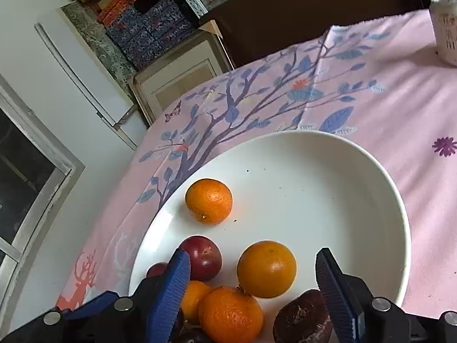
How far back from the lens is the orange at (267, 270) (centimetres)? 14.6 cm or so.
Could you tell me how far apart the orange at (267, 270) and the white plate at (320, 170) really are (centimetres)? About 11.7 cm apart.
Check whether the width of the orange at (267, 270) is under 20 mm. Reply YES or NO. NO.
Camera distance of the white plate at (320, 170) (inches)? 9.0 in, roughly.
